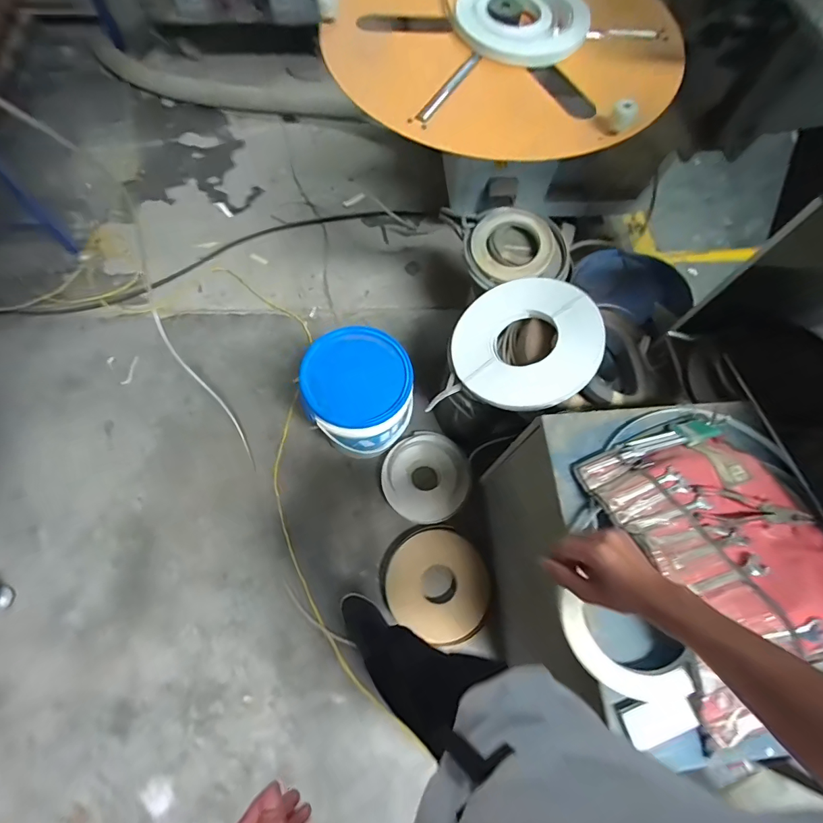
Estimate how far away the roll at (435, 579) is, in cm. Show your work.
Opposite edges: (437, 526), (437, 647)
Real span ≈ 36.6 cm
Apparent span = 647 − 526 = 121 px
Focal length ≈ 420 px
Depth = focal length × real span ÷ apparent span = 420 × 36.6 ÷ 121 = 127.0 cm
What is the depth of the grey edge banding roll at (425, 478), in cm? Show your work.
Opposite edges: (425, 430), (425, 525)
Real span ≈ 31.0 cm
Apparent span = 525 − 430 = 95 px
Depth = focal length × real span ÷ apparent span = 420 × 31.0 ÷ 95 = 137.1 cm
